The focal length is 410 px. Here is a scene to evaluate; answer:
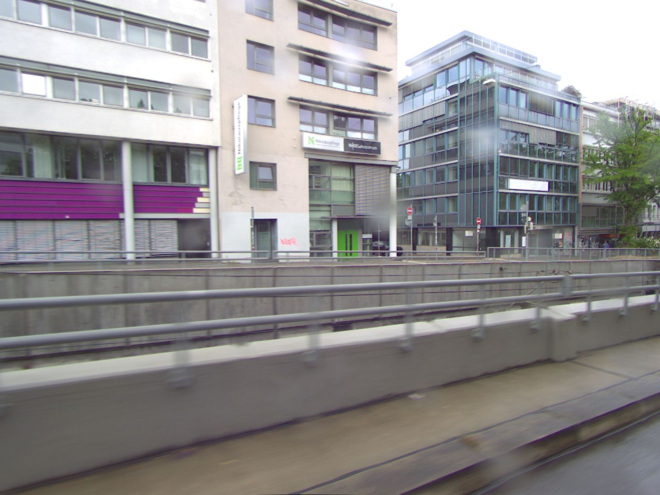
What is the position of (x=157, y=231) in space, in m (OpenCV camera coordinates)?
(-9.34, -0.83, 21.48)

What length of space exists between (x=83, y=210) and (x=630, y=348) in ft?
70.2

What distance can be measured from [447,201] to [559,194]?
38.9 ft

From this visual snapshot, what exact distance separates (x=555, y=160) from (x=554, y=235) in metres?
7.69

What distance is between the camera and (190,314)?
1042 cm

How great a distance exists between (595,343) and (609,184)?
44181 millimetres

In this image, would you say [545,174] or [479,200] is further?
[545,174]

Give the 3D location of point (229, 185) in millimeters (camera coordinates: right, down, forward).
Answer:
(-5709, -3385, 22771)

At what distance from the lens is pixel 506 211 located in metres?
38.3

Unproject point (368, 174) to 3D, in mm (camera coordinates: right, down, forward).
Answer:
(2722, -4979, 29163)

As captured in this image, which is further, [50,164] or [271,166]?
[271,166]

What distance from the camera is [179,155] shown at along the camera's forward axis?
84.7 feet

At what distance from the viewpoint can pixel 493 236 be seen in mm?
37839

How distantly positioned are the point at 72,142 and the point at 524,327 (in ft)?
78.5

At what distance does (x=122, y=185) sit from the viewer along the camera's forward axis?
1997 cm

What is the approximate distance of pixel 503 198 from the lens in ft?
125

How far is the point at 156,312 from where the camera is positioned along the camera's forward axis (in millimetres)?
9947

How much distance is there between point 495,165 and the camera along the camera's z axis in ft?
122

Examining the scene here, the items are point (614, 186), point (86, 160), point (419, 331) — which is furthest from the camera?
point (614, 186)

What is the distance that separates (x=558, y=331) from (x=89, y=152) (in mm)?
26005

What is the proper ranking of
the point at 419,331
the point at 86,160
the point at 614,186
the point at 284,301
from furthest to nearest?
the point at 614,186 > the point at 86,160 > the point at 419,331 > the point at 284,301

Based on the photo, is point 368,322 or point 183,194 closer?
point 368,322

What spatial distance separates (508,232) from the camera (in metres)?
39.6
